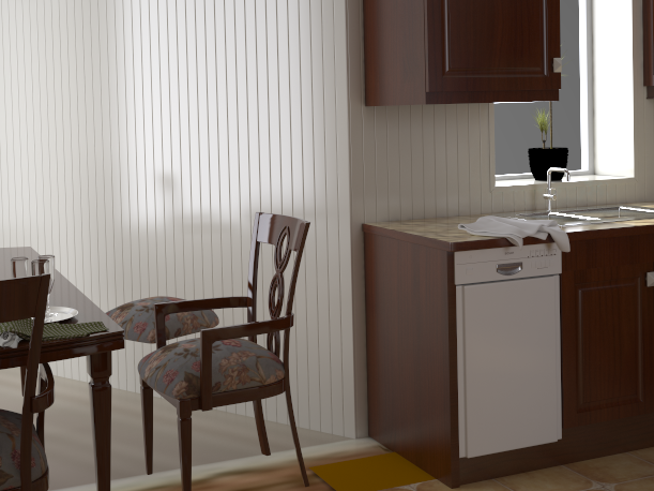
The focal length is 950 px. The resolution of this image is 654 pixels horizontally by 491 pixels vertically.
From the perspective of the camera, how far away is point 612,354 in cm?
345

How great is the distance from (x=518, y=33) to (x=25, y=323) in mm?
2000

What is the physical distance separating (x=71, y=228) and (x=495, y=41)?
2242mm

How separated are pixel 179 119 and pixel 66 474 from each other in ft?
4.92

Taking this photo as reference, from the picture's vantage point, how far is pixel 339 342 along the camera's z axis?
3.70 metres

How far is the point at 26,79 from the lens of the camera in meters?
4.49

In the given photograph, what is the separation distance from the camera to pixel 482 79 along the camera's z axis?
325cm

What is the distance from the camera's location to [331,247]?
3664mm

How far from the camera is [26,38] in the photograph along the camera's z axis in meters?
4.46

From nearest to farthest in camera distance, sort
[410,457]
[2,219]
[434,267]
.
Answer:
[434,267] → [410,457] → [2,219]

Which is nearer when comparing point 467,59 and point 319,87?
point 467,59

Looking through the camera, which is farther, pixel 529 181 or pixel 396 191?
pixel 529 181

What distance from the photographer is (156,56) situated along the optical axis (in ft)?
13.2

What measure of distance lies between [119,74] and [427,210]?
1520mm

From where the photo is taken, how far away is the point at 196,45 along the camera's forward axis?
3.89m

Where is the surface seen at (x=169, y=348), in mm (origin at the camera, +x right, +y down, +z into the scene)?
(-441, 288, 2670)

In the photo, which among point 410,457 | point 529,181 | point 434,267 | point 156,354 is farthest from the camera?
point 529,181

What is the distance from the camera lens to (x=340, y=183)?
360 centimetres

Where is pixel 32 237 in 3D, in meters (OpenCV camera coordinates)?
(-1.45, -0.04, 4.60)

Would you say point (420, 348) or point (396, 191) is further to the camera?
point (396, 191)

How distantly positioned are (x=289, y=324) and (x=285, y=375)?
0.16 meters

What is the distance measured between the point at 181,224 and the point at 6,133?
121cm

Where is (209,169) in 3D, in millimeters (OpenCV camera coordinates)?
(-494, -316, 3941)
